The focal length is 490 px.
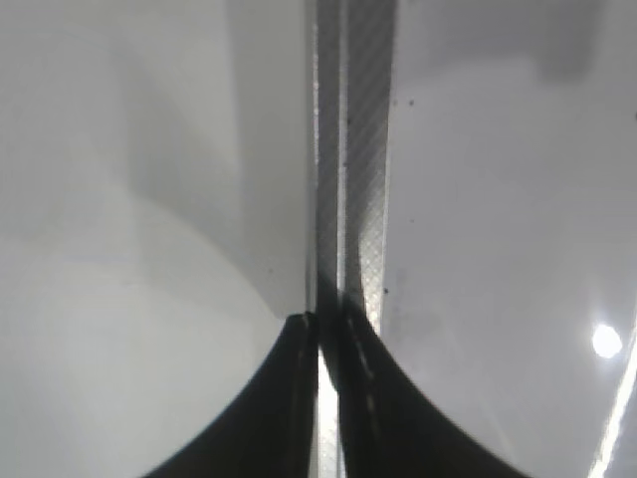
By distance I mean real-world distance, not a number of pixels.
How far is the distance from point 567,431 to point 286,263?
0.325 feet

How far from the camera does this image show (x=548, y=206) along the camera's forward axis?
117mm

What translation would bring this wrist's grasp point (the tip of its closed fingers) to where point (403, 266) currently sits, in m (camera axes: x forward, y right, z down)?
(0.000, 0.018, -0.025)

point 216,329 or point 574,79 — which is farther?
point 216,329

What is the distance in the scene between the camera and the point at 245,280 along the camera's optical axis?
13.8 centimetres

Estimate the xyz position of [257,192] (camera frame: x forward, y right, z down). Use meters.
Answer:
(0.127, -0.016, -0.008)

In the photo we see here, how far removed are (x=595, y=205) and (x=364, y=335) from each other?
6.5 centimetres

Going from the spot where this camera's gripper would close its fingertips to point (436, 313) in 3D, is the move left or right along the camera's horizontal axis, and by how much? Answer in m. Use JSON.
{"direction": "right", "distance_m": 0.028}

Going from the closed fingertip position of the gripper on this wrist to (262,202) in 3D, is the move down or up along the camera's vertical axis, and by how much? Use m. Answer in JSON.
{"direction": "up", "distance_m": 0.041}

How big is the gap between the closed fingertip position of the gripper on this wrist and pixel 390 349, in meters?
0.021

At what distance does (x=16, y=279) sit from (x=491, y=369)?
5.22 inches

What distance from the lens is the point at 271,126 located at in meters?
0.119

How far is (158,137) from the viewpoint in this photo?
120mm

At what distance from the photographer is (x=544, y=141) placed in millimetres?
111

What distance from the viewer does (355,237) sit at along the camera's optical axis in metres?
0.115

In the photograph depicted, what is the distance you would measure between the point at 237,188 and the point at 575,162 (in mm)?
81

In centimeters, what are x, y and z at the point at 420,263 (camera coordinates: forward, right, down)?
(12.0, 2.5, 1.0)

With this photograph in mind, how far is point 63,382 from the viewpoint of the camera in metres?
0.150

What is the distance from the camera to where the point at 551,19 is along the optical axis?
0.332 feet

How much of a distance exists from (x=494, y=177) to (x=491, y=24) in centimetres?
3.3

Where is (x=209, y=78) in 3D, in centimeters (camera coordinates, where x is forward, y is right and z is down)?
(11.5, -2.5, -3.4)

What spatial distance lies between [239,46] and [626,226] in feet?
0.337

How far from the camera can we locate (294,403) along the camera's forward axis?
0.080 meters
